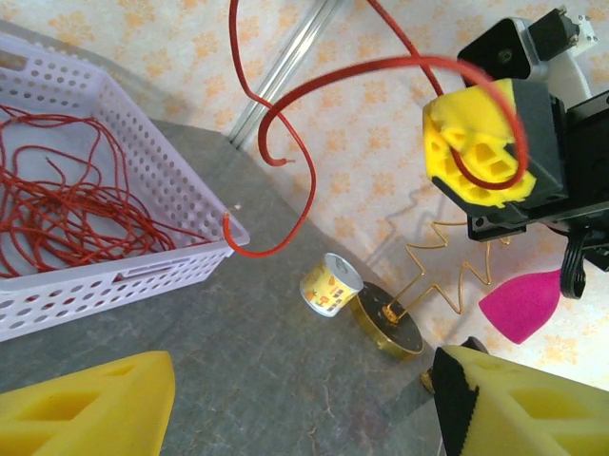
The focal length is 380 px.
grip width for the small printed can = 6.6 cm
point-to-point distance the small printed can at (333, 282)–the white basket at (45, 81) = 45.1 cm
